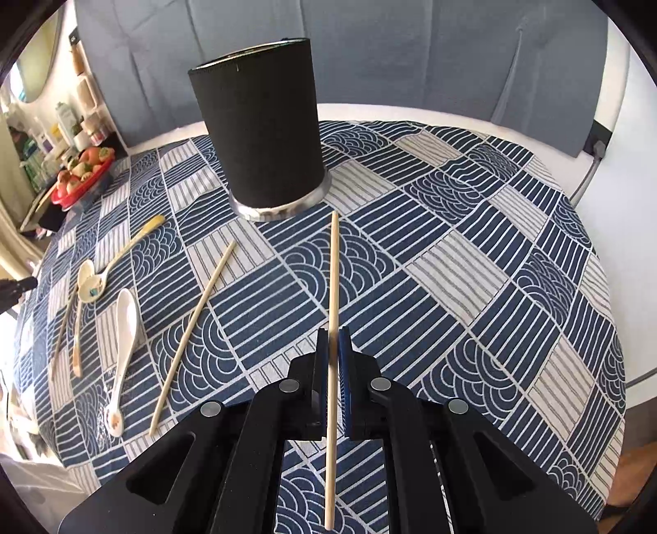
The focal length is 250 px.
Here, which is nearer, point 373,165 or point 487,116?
point 373,165

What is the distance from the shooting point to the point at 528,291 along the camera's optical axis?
176mm

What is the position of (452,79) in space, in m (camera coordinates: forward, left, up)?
(0.297, -0.214, 0.332)

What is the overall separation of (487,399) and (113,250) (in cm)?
44.0

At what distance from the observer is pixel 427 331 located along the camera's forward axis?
0.559 feet

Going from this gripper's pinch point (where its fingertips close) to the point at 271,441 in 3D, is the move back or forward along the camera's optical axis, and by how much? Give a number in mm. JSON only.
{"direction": "back", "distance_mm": 76}

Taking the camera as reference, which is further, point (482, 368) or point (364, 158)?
point (364, 158)

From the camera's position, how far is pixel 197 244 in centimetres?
23.7

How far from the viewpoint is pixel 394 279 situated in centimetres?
19.7

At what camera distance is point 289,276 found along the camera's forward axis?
0.21 meters

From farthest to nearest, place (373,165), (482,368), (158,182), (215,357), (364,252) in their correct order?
(158,182) > (373,165) > (364,252) > (215,357) > (482,368)

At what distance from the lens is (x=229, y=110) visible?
0.15 metres

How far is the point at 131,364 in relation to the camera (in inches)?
6.63

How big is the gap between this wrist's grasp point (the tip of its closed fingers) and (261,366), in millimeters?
68

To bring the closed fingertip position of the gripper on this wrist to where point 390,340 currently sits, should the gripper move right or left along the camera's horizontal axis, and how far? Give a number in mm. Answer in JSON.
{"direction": "right", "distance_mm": 43}

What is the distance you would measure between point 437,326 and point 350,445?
10.4cm

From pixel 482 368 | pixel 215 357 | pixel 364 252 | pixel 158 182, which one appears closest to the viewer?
pixel 482 368

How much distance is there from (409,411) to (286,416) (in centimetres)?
3.7

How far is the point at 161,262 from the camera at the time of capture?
0.740 ft

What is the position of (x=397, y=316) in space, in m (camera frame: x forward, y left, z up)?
(0.179, -0.051, -0.031)

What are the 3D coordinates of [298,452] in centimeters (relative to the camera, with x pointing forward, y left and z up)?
(13.2, 1.9, -11.5)

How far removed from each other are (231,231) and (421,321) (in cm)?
19.5

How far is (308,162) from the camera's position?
22.0 cm

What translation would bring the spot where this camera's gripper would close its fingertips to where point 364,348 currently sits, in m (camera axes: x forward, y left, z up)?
(0.039, -0.024, -0.016)

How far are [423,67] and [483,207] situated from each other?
277mm

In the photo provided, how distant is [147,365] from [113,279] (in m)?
0.14

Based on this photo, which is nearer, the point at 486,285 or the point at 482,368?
the point at 482,368
